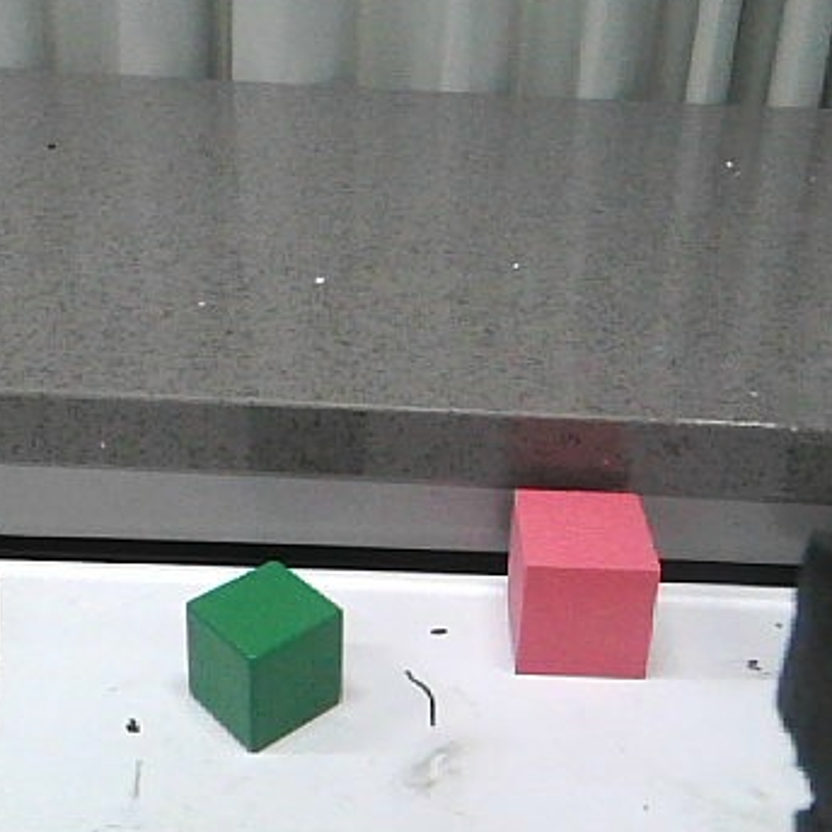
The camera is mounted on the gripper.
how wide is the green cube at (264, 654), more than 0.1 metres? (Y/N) N.
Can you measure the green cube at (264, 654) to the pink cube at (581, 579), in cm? Straight-line distance, the green cube at (264, 654) to the pink cube at (581, 579): 13.9 centimetres.
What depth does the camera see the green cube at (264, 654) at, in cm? The green cube at (264, 654) lies at roughly 47.0 centimetres from the camera.
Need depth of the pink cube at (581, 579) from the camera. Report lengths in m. From the lens, the pink cube at (581, 579) is about 0.511 metres away.
